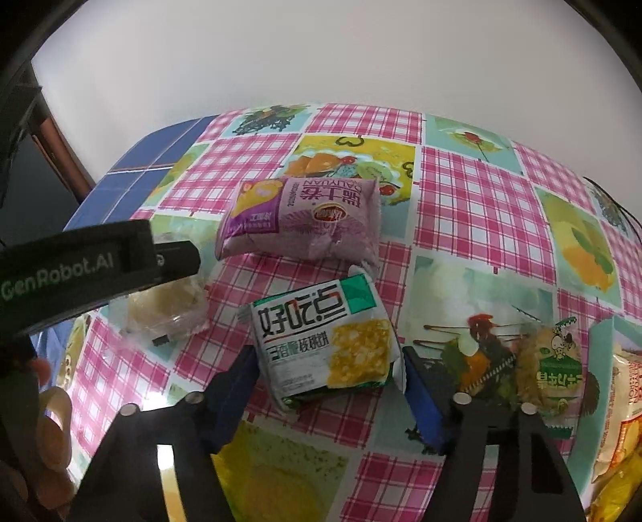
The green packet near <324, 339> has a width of 2.4 inches.
